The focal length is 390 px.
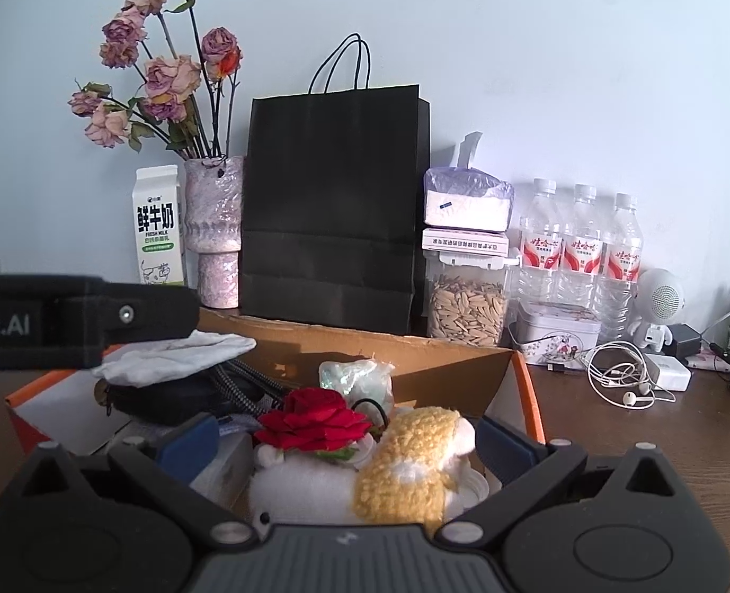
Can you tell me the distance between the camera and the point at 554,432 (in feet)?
1.029

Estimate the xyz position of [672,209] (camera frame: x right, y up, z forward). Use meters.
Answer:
(0.470, 0.143, 0.457)

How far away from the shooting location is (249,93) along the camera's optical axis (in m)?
0.605

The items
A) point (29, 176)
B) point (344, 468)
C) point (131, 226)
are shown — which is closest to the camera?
point (344, 468)

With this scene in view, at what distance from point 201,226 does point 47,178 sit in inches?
31.03

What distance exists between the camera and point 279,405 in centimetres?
28.6

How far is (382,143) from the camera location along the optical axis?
46.7 centimetres

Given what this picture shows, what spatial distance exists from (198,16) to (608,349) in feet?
3.021

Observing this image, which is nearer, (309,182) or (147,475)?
(147,475)

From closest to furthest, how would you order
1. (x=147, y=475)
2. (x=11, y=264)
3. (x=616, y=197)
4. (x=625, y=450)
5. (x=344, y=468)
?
1. (x=147, y=475)
2. (x=344, y=468)
3. (x=625, y=450)
4. (x=616, y=197)
5. (x=11, y=264)

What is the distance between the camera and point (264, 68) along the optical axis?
588 millimetres

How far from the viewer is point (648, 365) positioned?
40.2 centimetres

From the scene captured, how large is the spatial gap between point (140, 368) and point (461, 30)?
60.0 centimetres

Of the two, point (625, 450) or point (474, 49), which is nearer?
point (625, 450)

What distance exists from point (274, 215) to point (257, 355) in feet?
0.786

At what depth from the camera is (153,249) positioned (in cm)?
54.3

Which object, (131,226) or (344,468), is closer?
(344,468)

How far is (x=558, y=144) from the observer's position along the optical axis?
1.623ft

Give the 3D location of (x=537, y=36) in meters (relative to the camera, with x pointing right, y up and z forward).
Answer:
(0.262, 0.395, 0.456)

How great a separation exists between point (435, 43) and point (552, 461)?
60.6 cm

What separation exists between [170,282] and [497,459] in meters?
0.578

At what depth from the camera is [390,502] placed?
167mm

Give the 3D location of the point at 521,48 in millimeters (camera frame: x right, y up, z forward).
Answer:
(234, 373, 470)
